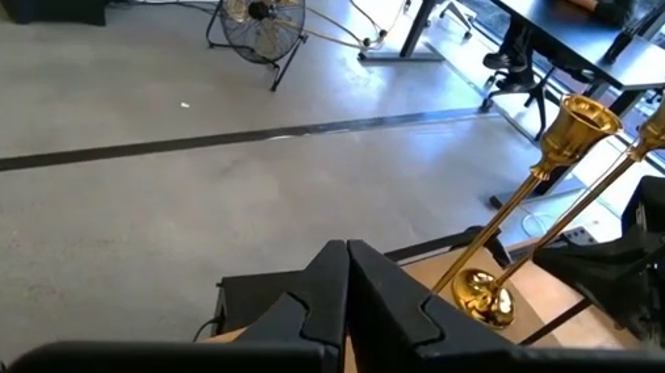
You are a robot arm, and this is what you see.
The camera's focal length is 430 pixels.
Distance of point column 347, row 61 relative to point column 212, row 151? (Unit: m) 1.3 m
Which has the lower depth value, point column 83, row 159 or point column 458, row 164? Point column 83, row 159
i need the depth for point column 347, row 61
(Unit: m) 2.8 m
